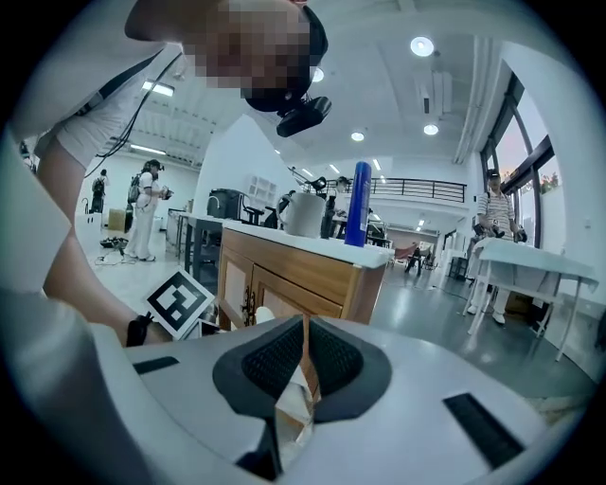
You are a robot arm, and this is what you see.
**What's the spatial distance between the spot at pixel x=178, y=238 and the blue bottle near x=359, y=204 in feet?**
10.2 feet

**how far between the spot at pixel x=334, y=308 and the spot at pixel x=374, y=127
I need it in feet.**
20.9 feet

**Depth check: which is nearer the camera, the spot at pixel x=228, y=278 or the blue bottle near x=359, y=204?**
the blue bottle near x=359, y=204

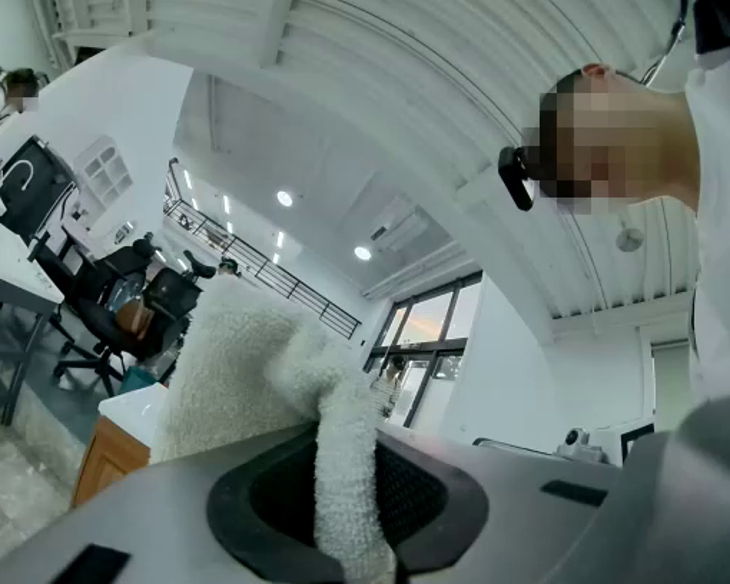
**What's the spatial distance between the spot at pixel x=202, y=183 and the cloth near x=344, y=477 in feet?**
26.0 feet

**how far between the spot at pixel x=186, y=181 and the spot at pixel x=390, y=498
I need it in feet.**
26.6 feet

**Depth check: which is nearer the camera, the cloth near x=344, y=477 or the spot at pixel x=202, y=183?**
the cloth near x=344, y=477

